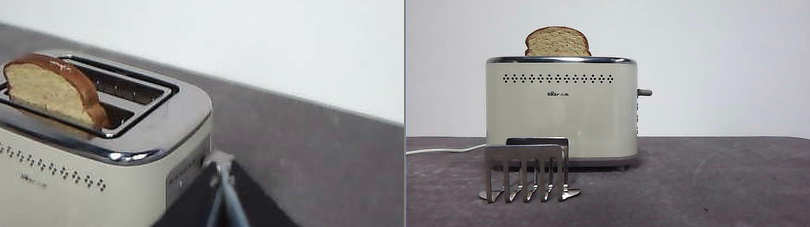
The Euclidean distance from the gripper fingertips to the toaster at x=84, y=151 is 342 millimeters.
